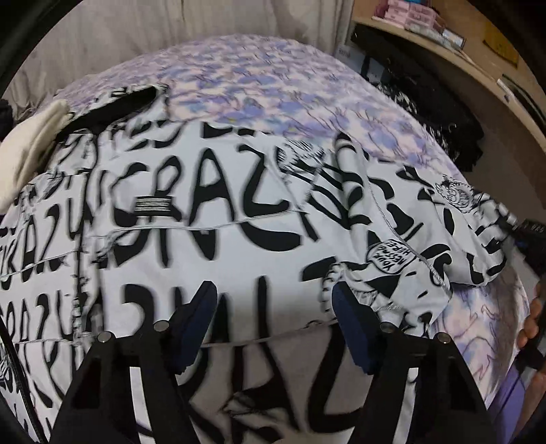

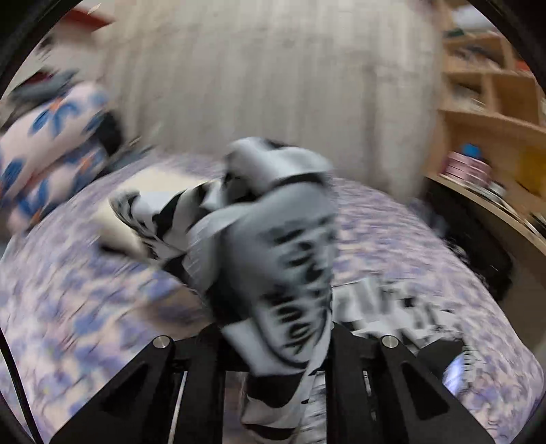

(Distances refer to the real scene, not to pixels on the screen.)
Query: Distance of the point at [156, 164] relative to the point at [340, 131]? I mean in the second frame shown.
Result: Looks like 41.9 inches.
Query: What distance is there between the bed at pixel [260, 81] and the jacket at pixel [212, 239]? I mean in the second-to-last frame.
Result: About 14.9 inches.
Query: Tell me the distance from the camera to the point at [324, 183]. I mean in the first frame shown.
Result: Looks like 8.6 inches.
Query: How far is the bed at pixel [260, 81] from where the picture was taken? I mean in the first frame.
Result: The depth is 14.5 inches.
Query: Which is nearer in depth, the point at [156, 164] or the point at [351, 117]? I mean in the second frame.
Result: That would be the point at [156, 164].
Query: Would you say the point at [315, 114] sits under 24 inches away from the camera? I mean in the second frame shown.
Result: no
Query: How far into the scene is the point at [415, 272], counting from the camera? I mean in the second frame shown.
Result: The depth is 18.0 inches.
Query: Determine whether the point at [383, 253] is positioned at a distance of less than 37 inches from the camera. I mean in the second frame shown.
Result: yes
